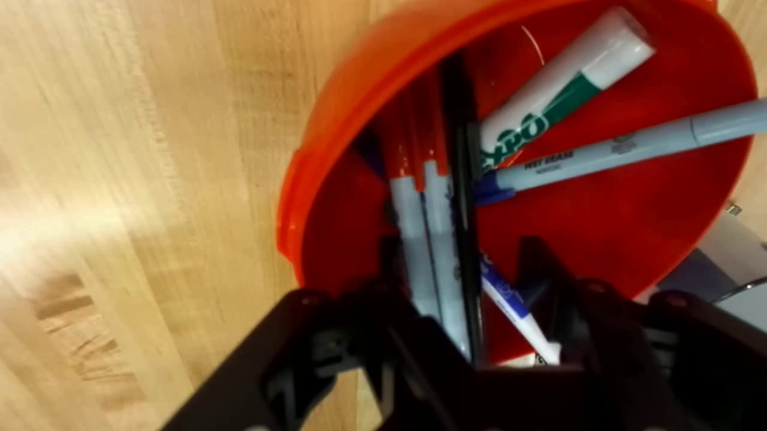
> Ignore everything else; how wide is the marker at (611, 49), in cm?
Roughly 1.5 centimeters.
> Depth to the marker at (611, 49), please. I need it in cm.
Roughly 11.2 centimeters.
